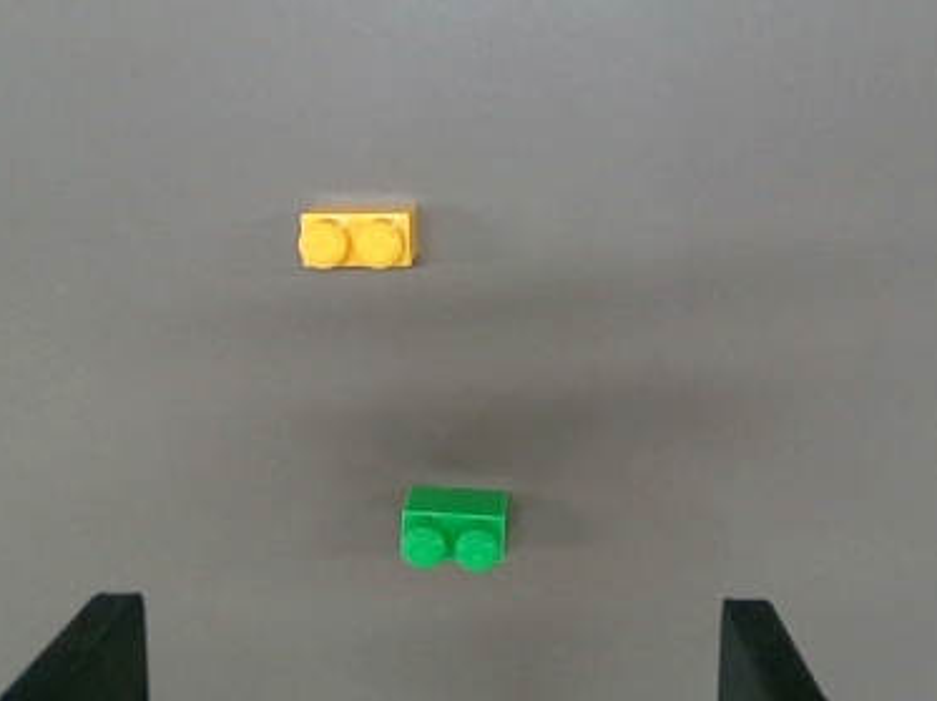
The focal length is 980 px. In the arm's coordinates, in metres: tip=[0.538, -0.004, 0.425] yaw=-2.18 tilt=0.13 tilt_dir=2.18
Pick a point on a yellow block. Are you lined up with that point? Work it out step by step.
Yellow block: pixel (337, 237)
Going straight down, the gripper lands at: (515, 201)
Error right in the picture ≈ -0.099 m
Error up in the picture ≈ -0.010 m
Picture right, in the arm's axes = (cos(yaw), sin(yaw)) = (cos(-2.18), sin(-2.18)) = (-0.572, -0.820)
Picture up, in the arm's axes = (-sin(yaw), cos(yaw)) = (0.820, -0.572)
Move = error right · picture right + error up · picture up = -0.099 · (-0.572, -0.820) + (-0.010) · (0.820, -0.572) = (0.048, 0.087) m
Goal = tip + move = (0.538, -0.004) + (0.048, 0.087) = (0.586, 0.083) m
Distance to move = √(0.048² + 0.087²) = 0.099 m
Lined up (within 0.02 m)? 0.099 ≥ 0.02, so no
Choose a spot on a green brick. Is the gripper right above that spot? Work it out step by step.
Green brick: pixel (450, 521)
Going straight down, the gripper lands at: (515, 201)
Error right in the picture ≈ -0.041 m
Error up in the picture ≈ -0.186 m
Picture right, in the arm's axes = (cos(yaw), sin(yaw)) = (cos(-2.18), sin(-2.18)) = (-0.572, -0.820)
Picture up, in the arm's axes = (-sin(yaw), cos(yaw)) = (0.820, -0.572)
Move = error right · picture right + error up · picture up = -0.041 · (-0.572, -0.820) + (-0.186) · (0.820, -0.572) = (-0.129, 0.140) m
Goal = tip + move = (0.538, -0.004) + (-0.129, 0.140) = (0.409, 0.136) m
Distance to move = √((-0.129)² + 0.140²) = 0.190 m
Lined up (within 0.02 m)? 0.190 ≥ 0.02, so no
